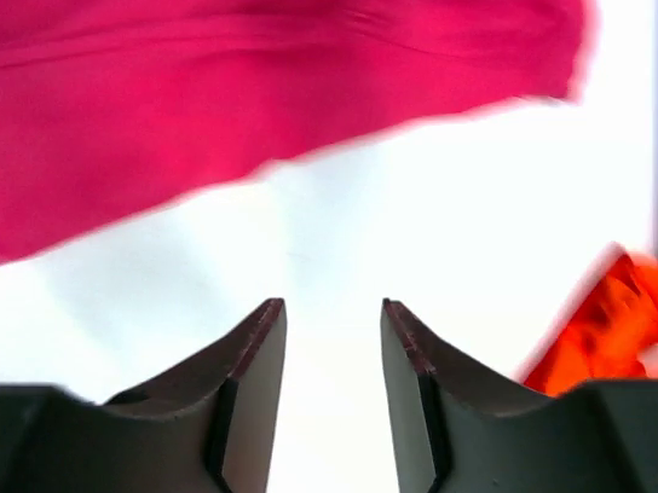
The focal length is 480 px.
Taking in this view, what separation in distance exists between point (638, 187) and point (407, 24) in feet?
1.176

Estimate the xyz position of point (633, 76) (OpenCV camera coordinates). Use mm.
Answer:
(295, -165, 454)

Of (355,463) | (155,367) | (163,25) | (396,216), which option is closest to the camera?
(163,25)

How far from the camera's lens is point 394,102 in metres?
0.345

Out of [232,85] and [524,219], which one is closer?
[232,85]

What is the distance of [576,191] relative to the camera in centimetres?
47.6

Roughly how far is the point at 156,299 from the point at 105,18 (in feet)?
0.583

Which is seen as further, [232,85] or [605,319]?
[605,319]

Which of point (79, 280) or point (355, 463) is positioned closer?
point (79, 280)

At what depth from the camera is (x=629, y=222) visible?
21.08 inches

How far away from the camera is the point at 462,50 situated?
13.78 inches

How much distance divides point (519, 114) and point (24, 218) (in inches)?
14.96

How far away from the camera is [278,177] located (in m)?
0.337

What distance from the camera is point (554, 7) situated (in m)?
0.379

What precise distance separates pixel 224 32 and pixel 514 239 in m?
0.328

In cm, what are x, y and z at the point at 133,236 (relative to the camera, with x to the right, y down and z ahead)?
(-12.7, -0.7, 30.9)

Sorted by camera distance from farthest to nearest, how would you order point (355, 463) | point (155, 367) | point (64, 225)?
point (355, 463), point (155, 367), point (64, 225)

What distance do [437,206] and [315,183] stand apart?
0.386 feet

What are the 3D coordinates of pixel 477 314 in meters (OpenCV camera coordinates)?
(0.148, 0.068, 0.477)

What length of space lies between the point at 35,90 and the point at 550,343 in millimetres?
541

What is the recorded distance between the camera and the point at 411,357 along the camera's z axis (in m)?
0.094

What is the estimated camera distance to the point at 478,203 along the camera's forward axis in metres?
0.425

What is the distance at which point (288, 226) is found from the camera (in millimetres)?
354
